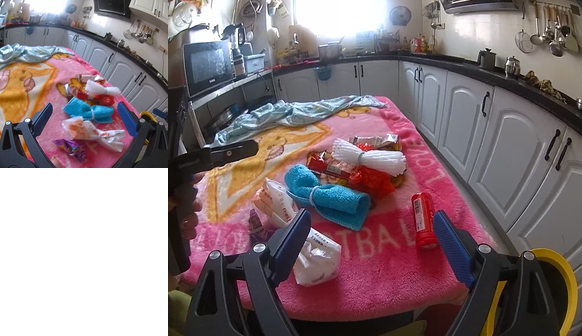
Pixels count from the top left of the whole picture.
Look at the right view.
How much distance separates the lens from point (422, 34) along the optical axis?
1762 mm

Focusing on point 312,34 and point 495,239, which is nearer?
point 495,239

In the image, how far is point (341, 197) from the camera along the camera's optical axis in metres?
0.253

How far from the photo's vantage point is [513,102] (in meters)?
0.519

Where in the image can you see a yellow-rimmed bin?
(557, 289)

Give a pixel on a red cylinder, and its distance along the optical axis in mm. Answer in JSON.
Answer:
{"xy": [424, 221], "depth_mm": 229}

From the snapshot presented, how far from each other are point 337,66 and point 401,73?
2.126ft

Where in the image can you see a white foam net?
(371, 158)

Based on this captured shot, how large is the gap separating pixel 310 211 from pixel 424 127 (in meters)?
1.324

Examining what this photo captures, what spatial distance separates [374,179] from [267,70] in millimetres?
1664

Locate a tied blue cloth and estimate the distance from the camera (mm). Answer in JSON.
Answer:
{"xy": [330, 201], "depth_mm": 254}

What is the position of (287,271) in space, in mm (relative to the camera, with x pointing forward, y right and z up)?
(68, -43, -52)

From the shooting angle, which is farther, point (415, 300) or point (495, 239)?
point (495, 239)

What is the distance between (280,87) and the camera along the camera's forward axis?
142.4 cm

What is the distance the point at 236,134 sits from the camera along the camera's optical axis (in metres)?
0.536

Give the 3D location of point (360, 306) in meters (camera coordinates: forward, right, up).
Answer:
(0.158, -0.016, -0.162)

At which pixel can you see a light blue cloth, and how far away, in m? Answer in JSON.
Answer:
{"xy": [293, 112], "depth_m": 0.574}

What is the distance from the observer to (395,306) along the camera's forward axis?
15.9 centimetres

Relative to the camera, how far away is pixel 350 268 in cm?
20.0

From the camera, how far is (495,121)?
2.141ft

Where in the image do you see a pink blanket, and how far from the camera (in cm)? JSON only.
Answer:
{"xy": [391, 264], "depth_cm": 20.4}

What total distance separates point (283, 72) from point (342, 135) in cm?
144.4

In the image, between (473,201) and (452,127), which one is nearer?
(473,201)
